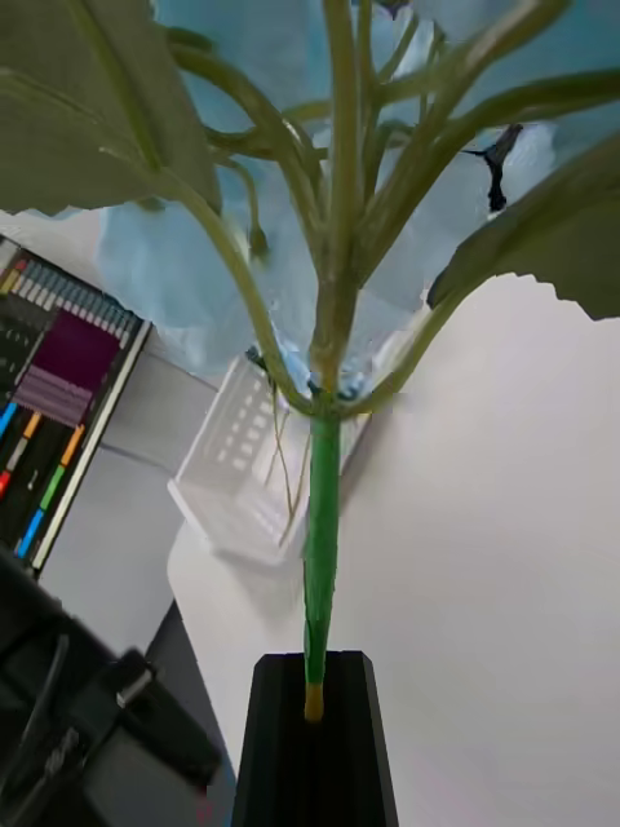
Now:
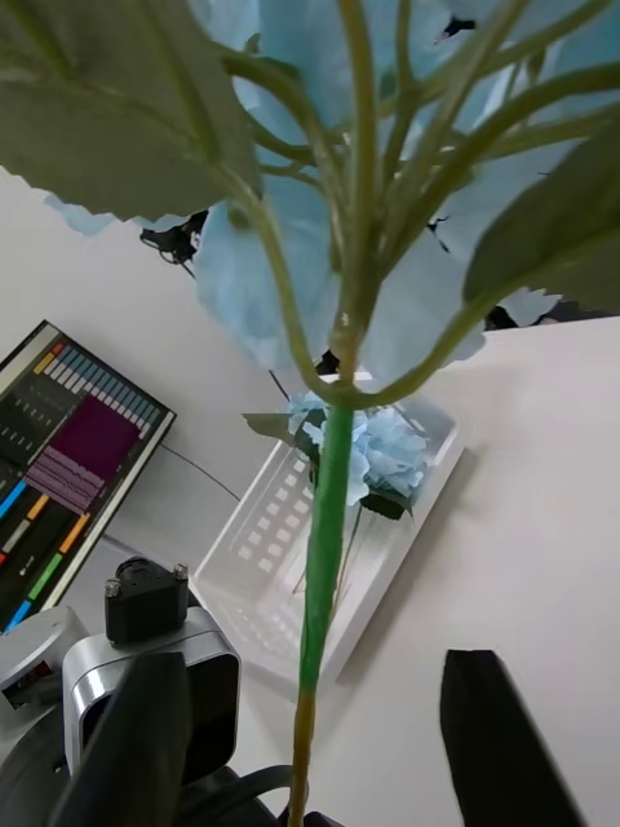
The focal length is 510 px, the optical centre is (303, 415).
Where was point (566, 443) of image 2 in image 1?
[488, 338]
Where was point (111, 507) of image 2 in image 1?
[103, 417]
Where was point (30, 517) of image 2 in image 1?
[27, 435]
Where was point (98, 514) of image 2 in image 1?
[92, 425]
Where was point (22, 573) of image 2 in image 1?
[30, 486]
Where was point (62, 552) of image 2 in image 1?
[64, 464]
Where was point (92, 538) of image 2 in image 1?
[90, 448]
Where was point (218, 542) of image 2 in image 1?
[194, 448]
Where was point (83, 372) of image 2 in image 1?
[52, 287]
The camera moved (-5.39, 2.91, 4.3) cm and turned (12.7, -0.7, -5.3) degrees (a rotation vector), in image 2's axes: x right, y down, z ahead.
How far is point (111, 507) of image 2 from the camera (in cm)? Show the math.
In image 1: (103, 417)
Lens distortion: small
With the camera's turn undone = (103, 417) rotated by (-12.7, 0.7, 5.3) degrees = (101, 513)
Disparity in x = 101 − 111 = -10 px
Pixels from centre = 101 − 303 = -202 px
Depth = (focal length × move right − pixels from centre × move ahead) / disparity = (510 × (-5.39) − (-202) × 4.3) / (-10) = (-2748.9 − (-868.6)) / (-10) = -1880.3 / (-10) = 188.0 cm
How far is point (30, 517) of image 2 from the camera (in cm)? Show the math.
In image 1: (27, 435)
Lens distortion: small
With the camera's turn undone = (27, 435) rotated by (-12.7, 0.7, 5.3) degrees = (21, 524)
Disparity in x = 21 − 30 = -9 px, too small to triangulate
Depth by eye ≈ 168.4 cm
